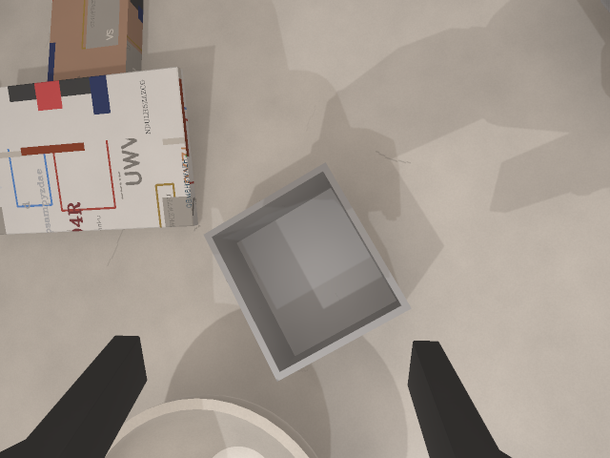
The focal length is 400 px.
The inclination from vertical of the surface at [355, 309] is 90 deg.
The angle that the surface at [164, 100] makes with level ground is 15 deg.
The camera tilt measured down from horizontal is 78 deg.
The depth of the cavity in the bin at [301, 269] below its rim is 1.3 inches.
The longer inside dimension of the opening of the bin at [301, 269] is 2.6 inches.
